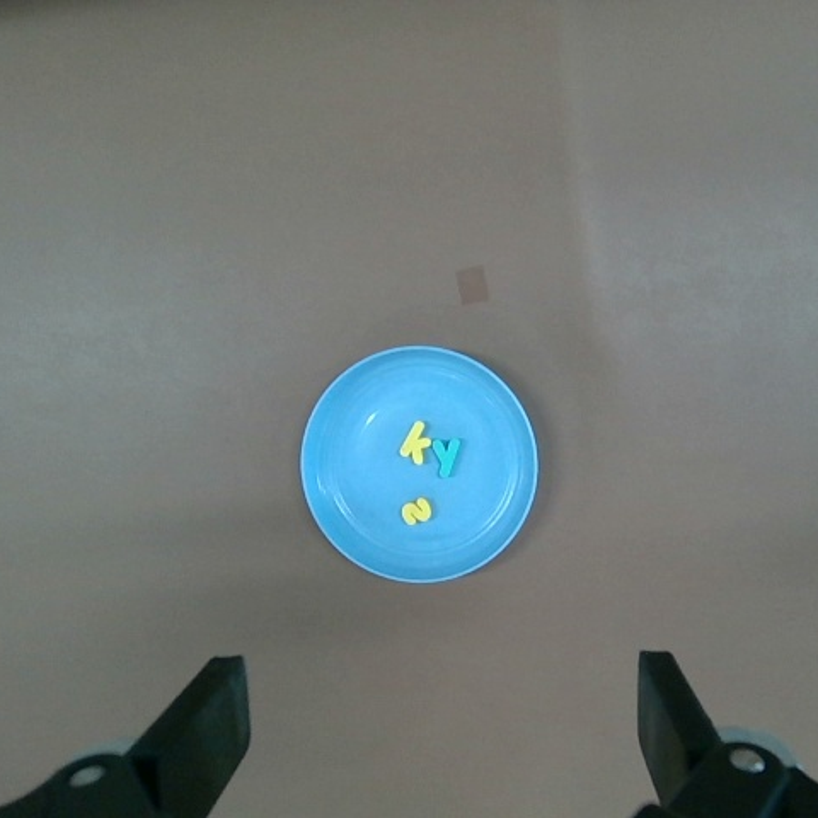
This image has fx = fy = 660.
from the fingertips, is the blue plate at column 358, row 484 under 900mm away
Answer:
Yep.
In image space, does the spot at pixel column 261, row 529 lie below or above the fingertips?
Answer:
Above.
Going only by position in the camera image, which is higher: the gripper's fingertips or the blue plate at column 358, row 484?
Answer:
The blue plate at column 358, row 484.
